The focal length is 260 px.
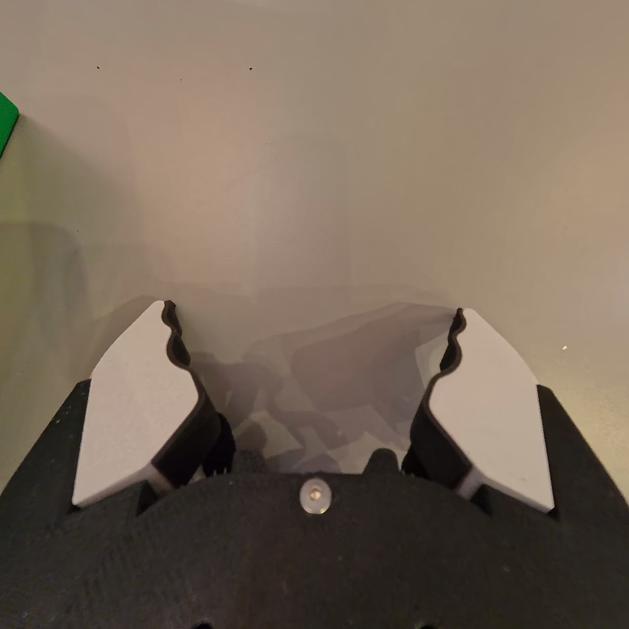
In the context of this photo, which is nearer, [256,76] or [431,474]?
[431,474]

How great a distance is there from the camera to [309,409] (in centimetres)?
12.7

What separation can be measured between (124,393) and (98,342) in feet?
0.26

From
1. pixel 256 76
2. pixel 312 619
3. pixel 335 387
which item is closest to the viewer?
pixel 312 619

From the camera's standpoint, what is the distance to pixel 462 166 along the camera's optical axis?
0.475ft

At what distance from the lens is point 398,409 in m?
0.13

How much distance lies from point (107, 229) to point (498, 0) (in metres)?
0.26

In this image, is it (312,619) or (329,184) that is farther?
(329,184)

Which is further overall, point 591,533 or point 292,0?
point 292,0

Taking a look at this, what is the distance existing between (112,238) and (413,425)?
162 mm

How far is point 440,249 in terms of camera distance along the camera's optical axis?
0.455ft

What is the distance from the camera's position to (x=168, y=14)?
6.05 inches

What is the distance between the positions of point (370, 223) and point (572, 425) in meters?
0.11

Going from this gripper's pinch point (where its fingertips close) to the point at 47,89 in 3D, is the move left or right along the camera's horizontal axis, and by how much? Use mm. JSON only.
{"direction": "left", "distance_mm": 148}

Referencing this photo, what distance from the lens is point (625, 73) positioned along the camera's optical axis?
153mm

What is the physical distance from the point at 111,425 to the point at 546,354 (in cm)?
17.9

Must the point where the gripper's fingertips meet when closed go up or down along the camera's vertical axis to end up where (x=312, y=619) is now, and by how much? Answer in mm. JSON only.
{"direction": "down", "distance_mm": 52}

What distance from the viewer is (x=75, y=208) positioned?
0.452 ft

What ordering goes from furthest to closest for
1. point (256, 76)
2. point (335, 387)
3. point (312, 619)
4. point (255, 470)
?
point (256, 76) > point (335, 387) > point (255, 470) > point (312, 619)

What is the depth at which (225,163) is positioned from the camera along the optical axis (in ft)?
0.47

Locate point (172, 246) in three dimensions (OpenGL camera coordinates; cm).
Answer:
(-7.3, 3.5, -13.6)

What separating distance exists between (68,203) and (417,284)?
7.34 inches

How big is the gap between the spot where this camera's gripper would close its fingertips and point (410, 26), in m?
0.17

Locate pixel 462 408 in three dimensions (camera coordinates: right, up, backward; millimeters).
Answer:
(40, -25, -71)

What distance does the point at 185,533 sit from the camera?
44mm

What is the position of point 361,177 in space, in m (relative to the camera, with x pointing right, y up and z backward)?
(0.026, 0.075, -0.143)

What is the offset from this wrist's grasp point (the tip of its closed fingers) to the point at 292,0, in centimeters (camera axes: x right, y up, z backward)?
(-1.4, 17.6, -1.3)
